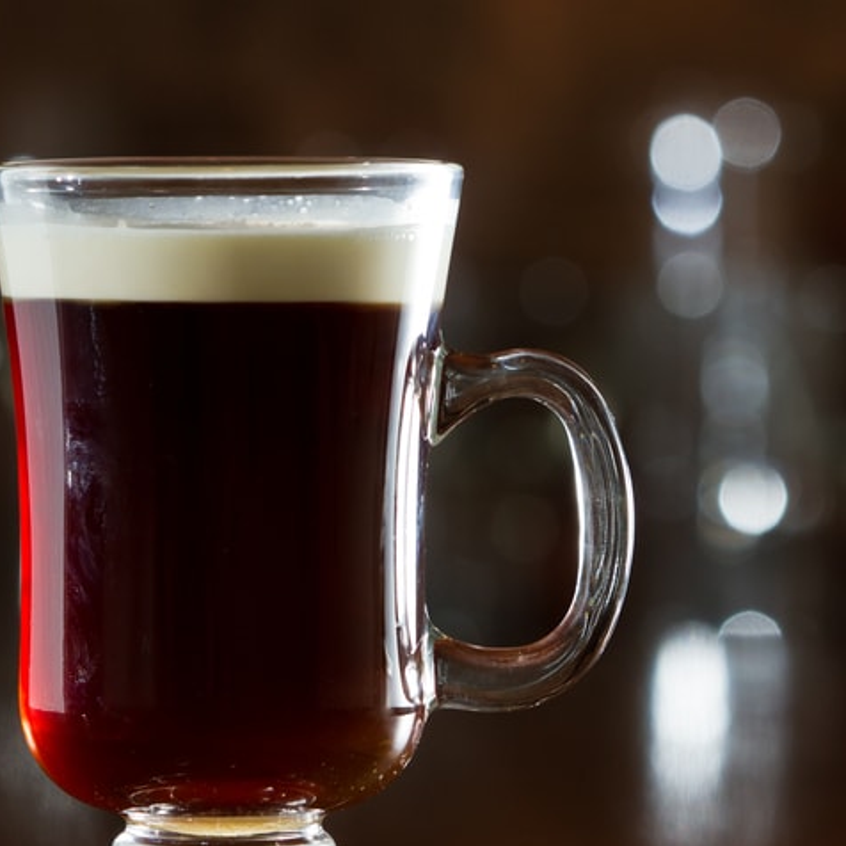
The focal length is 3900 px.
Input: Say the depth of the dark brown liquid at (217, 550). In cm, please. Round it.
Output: 60
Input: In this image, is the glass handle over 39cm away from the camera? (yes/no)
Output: yes
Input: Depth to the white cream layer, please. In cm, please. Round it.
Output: 60
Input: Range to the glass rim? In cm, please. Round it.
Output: 59
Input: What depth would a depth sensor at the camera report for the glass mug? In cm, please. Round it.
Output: 60
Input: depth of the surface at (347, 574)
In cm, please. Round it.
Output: 61
